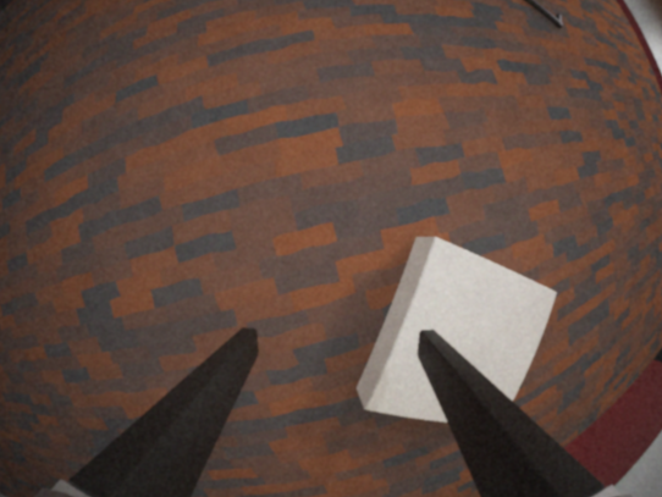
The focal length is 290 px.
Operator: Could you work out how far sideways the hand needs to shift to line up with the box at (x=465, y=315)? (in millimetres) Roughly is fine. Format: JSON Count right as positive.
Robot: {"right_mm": 74}
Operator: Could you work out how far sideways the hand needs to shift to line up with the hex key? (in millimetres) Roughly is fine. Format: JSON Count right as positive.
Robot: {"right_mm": 227}
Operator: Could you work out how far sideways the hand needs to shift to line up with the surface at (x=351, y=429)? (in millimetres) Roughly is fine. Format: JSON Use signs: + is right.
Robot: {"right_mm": 9}
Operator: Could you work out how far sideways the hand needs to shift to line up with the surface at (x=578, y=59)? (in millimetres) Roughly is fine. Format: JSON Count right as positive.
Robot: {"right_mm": 271}
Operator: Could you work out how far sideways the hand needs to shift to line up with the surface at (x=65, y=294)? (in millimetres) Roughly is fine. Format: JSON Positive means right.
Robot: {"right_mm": -207}
